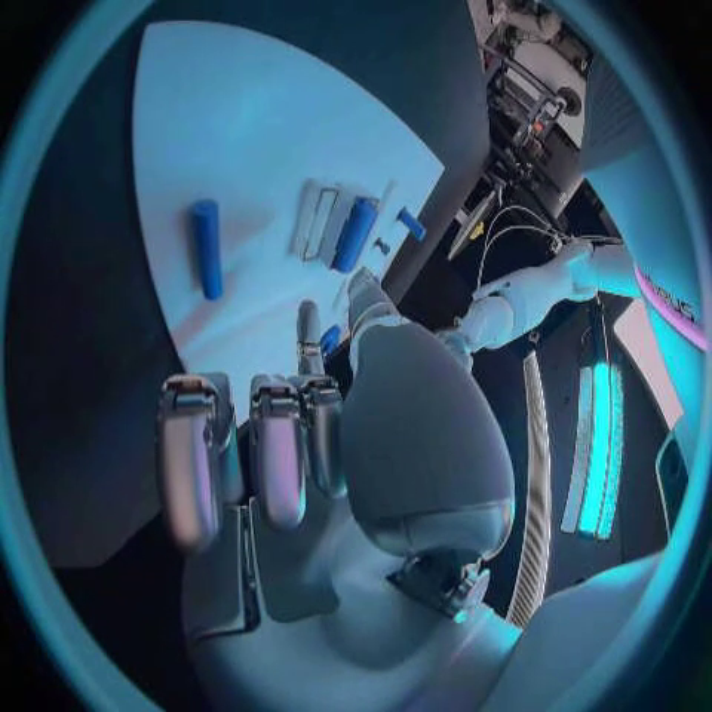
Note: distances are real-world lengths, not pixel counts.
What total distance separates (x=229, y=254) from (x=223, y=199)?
0.03 metres

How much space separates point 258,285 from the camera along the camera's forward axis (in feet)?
0.52

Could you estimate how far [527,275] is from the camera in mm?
321

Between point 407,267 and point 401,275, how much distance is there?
2.5 cm

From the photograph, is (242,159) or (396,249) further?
(396,249)

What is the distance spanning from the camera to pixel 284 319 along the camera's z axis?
228mm

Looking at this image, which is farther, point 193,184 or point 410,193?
point 410,193

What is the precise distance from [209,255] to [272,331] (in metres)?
0.14

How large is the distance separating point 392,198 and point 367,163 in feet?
0.27

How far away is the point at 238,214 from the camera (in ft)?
0.34

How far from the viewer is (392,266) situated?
0.42 m

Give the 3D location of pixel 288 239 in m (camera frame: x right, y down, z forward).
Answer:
(-0.053, -0.077, 0.152)

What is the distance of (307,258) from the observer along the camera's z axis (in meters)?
0.17

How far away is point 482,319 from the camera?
33.4cm

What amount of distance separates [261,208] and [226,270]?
1.70 inches

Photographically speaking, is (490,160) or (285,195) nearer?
(285,195)

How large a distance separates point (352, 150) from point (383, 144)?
0.140ft

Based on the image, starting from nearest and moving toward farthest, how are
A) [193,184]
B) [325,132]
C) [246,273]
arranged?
[193,184] < [325,132] < [246,273]

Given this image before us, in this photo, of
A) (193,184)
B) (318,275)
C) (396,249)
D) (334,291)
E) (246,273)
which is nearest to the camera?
(193,184)

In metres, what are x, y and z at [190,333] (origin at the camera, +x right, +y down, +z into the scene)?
(-0.125, -0.013, 0.125)

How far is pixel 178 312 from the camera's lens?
106mm

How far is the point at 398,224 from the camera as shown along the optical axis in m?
0.29

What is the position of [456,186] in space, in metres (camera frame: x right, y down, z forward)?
(0.251, -0.325, 0.379)
